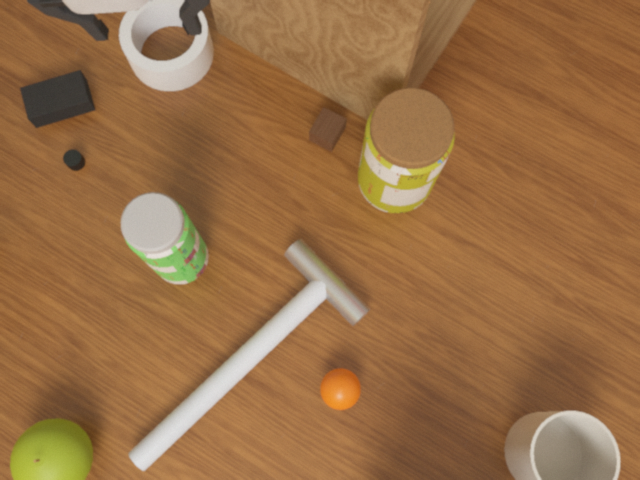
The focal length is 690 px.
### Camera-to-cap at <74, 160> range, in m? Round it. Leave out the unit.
0.80

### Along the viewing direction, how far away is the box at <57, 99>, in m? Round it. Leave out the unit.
0.81

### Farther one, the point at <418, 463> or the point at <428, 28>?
point at <428, 28>

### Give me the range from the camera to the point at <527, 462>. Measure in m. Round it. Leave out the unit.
0.66

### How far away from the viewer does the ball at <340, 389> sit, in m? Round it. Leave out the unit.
0.71

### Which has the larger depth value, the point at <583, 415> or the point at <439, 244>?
point at <439, 244>

